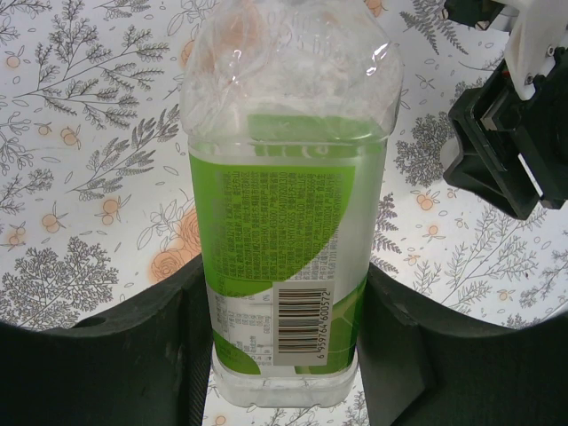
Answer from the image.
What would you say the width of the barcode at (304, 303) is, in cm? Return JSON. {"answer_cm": 1.6}
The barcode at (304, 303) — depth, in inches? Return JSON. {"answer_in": 3.9}
